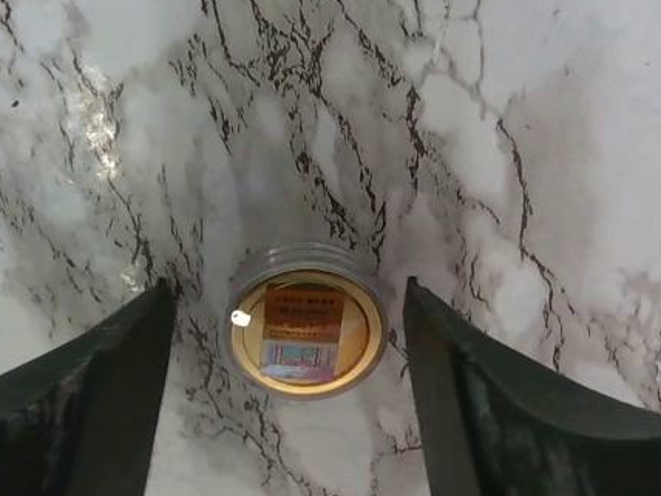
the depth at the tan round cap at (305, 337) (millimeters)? 144 mm.
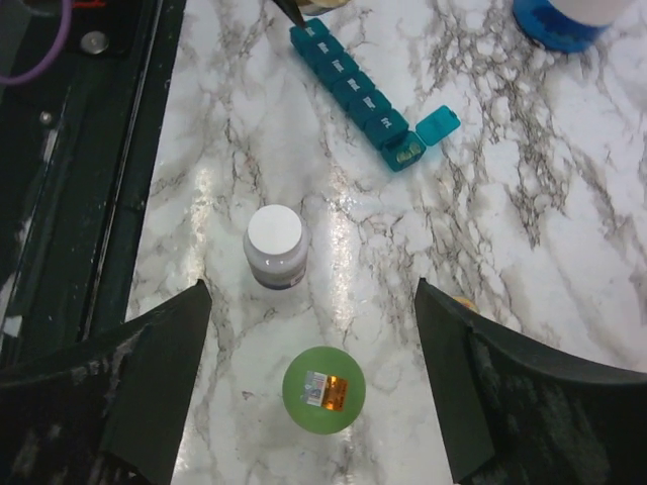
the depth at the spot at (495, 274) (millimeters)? 377 mm.
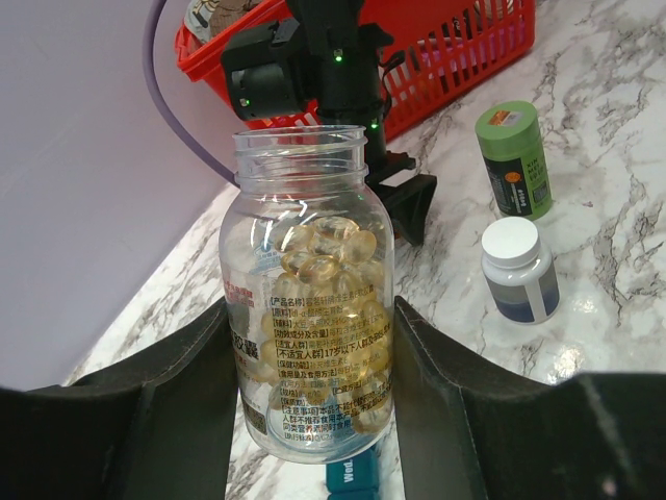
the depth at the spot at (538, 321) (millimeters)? 328 mm.
